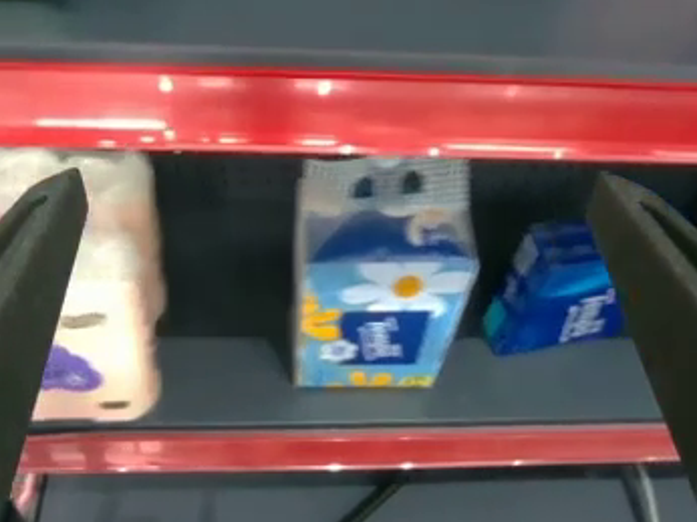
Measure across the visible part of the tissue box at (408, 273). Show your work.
Actual span ≈ 13.5 cm
Edge pixels: (297, 273), (474, 273)
Apparent span = 474 - 297 = 177 px
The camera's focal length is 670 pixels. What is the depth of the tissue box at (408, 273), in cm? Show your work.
Distance = focal length × actual span / apparent span = 670 × 13.5 / 177 = 51.1 cm
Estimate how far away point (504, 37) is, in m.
0.323
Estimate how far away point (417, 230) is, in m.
0.509
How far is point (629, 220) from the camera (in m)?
0.114
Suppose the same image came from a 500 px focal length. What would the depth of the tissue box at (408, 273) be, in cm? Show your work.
Distance = focal length × actual span / apparent span = 500 × 13.5 / 177 = 38.1 cm
